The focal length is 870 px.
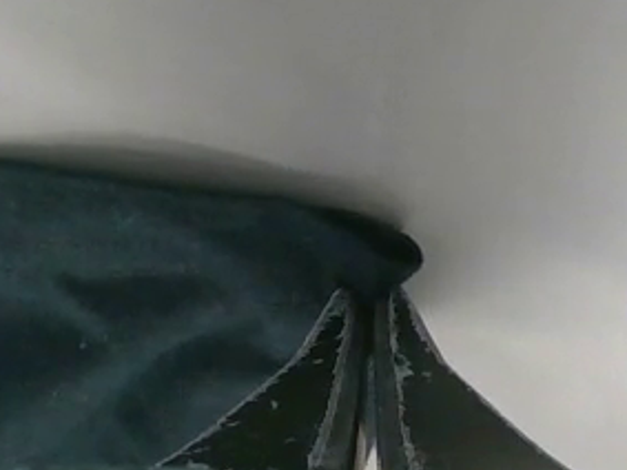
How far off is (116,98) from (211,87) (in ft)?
0.05

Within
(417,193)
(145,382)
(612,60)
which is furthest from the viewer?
(145,382)

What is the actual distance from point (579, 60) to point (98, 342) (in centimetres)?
10.1

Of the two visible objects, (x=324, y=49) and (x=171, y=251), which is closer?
(x=324, y=49)

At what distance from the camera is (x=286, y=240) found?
0.464 feet

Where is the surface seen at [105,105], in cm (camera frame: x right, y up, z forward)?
(-3.2, 2.0, 13.7)

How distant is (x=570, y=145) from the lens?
0.396 ft

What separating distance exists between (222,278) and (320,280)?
0.02m

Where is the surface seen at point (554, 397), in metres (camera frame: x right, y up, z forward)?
(0.045, -0.030, 0.159)

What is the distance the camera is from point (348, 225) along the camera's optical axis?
0.14 m

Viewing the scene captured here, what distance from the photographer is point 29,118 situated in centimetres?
14.3

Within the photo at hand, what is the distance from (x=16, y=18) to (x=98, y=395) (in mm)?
75

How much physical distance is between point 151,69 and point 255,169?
0.073 feet

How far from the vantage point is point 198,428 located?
0.17m

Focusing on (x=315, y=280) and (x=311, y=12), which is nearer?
(x=311, y=12)

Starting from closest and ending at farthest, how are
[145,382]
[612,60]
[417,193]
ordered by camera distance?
1. [612,60]
2. [417,193]
3. [145,382]

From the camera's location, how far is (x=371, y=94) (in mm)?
123

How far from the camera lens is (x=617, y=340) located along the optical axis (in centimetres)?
14.5

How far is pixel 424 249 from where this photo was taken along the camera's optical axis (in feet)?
0.47

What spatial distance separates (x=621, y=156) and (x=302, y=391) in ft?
0.19

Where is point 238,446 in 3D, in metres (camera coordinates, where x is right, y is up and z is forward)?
(-0.007, -0.020, 0.084)

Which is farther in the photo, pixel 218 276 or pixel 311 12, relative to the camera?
pixel 218 276

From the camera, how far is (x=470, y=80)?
11.8cm
